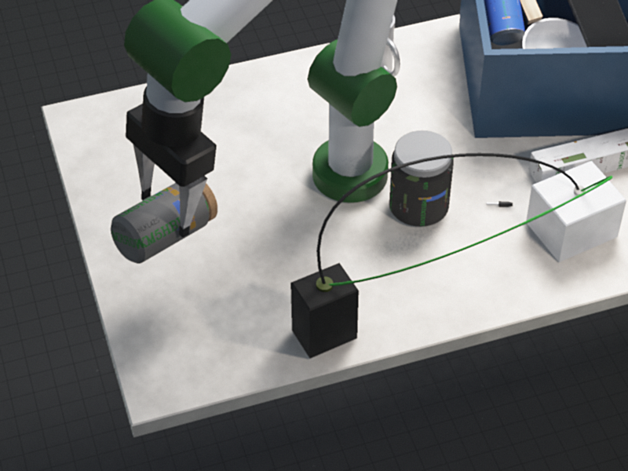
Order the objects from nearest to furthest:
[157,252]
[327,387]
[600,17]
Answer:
[157,252]
[600,17]
[327,387]

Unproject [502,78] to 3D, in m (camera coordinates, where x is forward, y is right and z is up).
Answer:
(2.085, 0.275, 0.230)

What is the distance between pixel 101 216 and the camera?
2080 mm

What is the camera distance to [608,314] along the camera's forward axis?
289.4 centimetres

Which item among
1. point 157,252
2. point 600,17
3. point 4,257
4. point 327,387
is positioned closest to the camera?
point 157,252

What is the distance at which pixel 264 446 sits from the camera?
2695 millimetres

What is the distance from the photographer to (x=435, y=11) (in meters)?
3.502

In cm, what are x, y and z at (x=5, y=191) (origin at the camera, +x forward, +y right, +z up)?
(312.1, -67.3, 9.7)

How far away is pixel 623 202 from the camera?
1986 millimetres

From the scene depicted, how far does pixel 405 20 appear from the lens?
3.482 metres

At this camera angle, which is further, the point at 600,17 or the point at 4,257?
the point at 4,257

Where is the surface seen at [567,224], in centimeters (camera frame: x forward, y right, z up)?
(195.8, 34.7, 1.6)

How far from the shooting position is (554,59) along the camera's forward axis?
2.060 m

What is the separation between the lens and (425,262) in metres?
1.801

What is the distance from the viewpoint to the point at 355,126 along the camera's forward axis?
6.574 ft

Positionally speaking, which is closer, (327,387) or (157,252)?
(157,252)

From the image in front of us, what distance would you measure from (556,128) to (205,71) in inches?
28.20

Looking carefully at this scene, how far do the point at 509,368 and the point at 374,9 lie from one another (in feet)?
3.718

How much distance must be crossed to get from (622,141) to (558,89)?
0.409 feet

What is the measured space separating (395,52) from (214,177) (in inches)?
13.34

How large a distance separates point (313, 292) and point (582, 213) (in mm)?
404

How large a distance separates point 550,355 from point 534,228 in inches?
32.81

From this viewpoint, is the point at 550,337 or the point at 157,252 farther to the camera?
the point at 550,337
